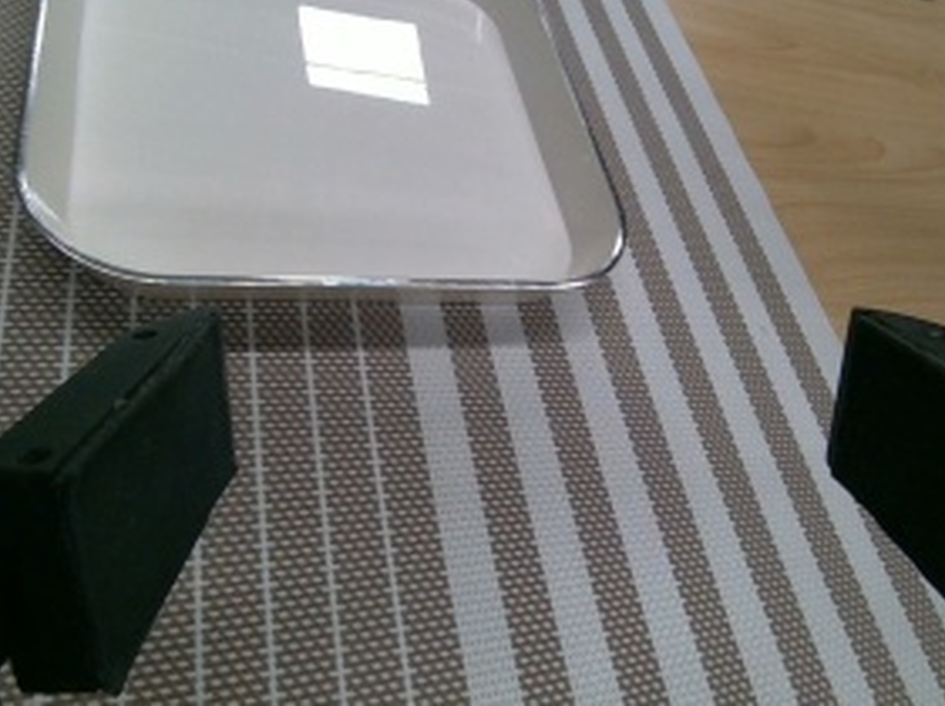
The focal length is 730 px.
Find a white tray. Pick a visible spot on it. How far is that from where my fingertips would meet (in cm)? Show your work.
Where the fingertips would meet: at (529, 351), depth ≈ 11.4 cm
White tray: at (311, 102), depth ≈ 21.6 cm
Forward = object depth - fingertip depth = 21.6 - 11.4 = 10.2 cm
Right of the fingertips ≈ -5.6 cm
Down from the fingertips ≈ -6.7 cm
Total distance = √(forward² + right² + down²) = √(10.2² + (-5.6)² + (-6.7)²) = 13.4 cm
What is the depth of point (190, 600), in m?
0.137
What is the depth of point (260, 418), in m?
0.160
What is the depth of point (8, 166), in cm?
17.2
